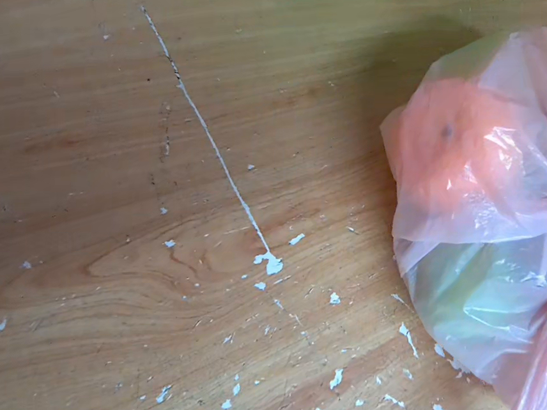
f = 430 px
nearer the camera, the surface at x=514, y=145 or the surface at x=38, y=284: the surface at x=514, y=145
nearer the camera, the surface at x=452, y=375 or the surface at x=521, y=167: the surface at x=521, y=167
d(the surface at x=333, y=340, the surface at x=521, y=167): 152 mm
the surface at x=232, y=149 camera range: 297 mm
depth to the surface at x=457, y=394: 272 mm
